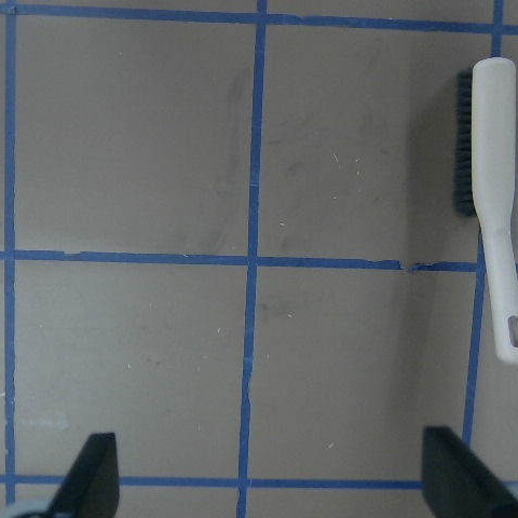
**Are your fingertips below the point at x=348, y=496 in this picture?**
no

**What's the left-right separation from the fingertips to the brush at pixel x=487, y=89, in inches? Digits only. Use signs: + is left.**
-8.5

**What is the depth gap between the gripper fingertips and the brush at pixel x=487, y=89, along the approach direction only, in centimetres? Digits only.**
30.8

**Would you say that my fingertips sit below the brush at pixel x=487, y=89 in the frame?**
yes

